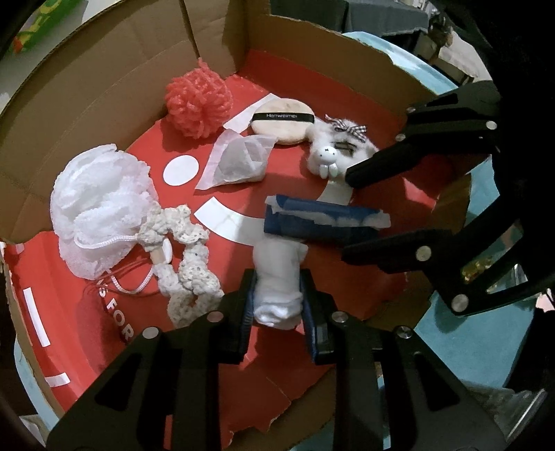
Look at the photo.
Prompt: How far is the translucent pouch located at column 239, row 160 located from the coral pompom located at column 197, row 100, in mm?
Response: Approx. 56 millimeters.

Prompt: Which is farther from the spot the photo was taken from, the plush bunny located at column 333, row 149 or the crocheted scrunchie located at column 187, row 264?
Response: The plush bunny.

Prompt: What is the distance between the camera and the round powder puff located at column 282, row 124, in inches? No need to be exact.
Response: Approx. 6 inches.

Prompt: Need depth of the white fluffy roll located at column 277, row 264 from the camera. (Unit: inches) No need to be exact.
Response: Approx. 4 inches.

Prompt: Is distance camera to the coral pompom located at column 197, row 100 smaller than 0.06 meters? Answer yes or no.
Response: No.

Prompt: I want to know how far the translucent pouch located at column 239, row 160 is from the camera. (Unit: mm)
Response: Approx. 142 millimeters.

